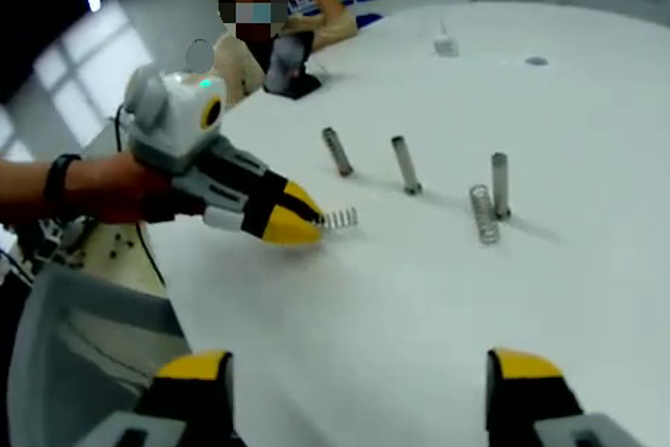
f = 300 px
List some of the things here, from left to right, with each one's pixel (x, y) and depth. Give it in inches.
black smartphone: [287, 77], 24.0 in
metal cylindrical rod: [329, 135], 11.8 in
metal cylindrical rod: [413, 187], 10.8 in
small white object: [444, 45], 18.5 in
metal cylindrical rod: [499, 161], 7.4 in

